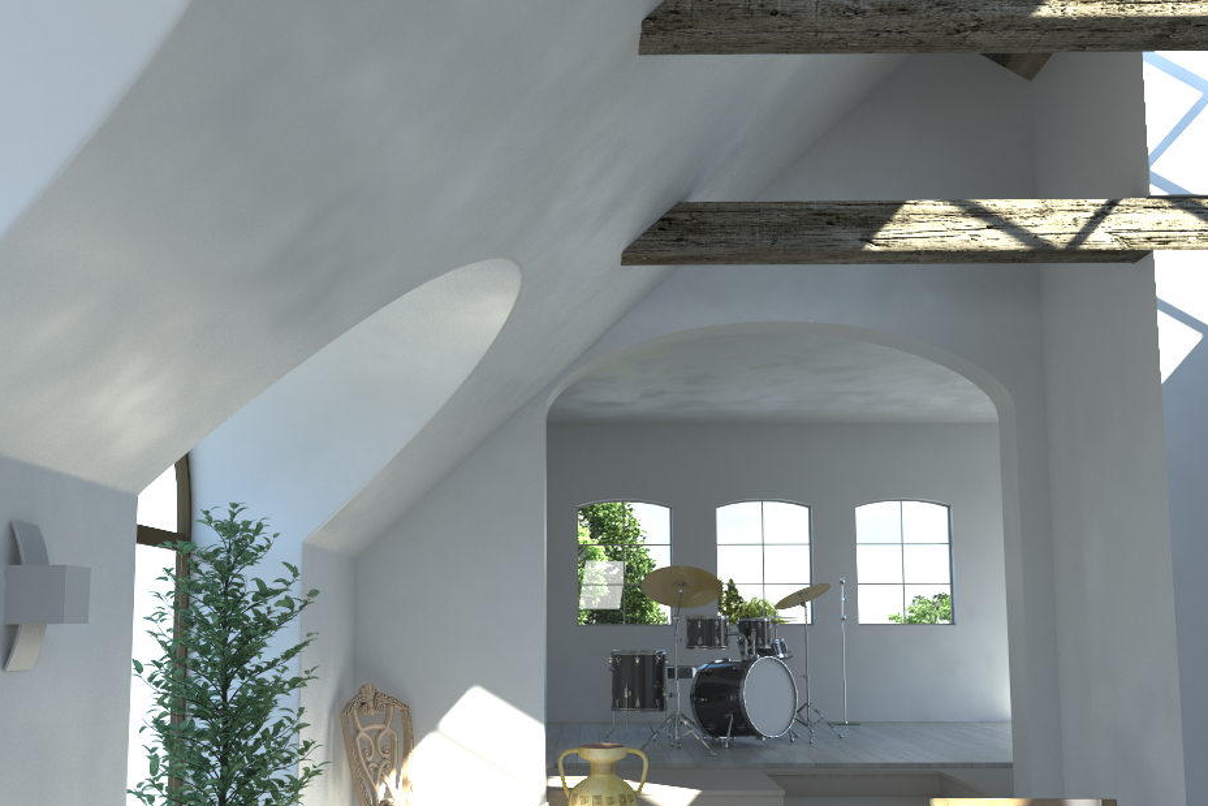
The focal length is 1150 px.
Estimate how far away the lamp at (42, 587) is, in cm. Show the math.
Endpoints: (35, 524), (29, 669)
Real size ≈ 32.2 cm
Apparent size = sqrt((35 - 29)^2 + (669 - 524)^2) = 145 px
Distance from the camera = focal length * real size / apparent size = 1150 * 32.2 / 145 = 255.4 cm
